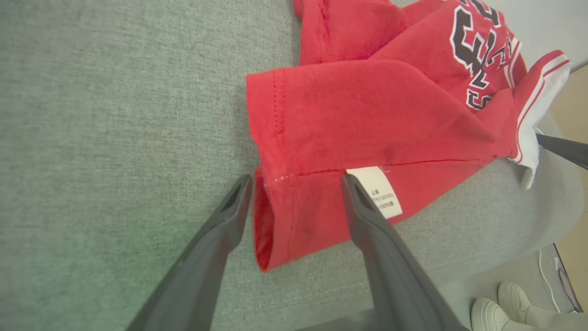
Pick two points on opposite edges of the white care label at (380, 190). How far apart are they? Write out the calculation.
Actual size ≈ 3.6 cm
Edges: (361, 167), (400, 214)
Size in pixels = √((400 - 361)² + (214 - 167)²) = 61 px
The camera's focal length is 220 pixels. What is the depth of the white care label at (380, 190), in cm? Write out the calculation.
Depth = focal length × actual size / size in pixels = 220 × 3.6 / 61 = 13.0 cm
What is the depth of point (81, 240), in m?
0.081
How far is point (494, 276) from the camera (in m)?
0.669
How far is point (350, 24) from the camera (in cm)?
13.7
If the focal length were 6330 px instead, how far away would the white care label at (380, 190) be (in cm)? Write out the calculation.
Depth = focal length × actual size / size in pixels = 6330 × 3.6 / 61 = 373.6 cm
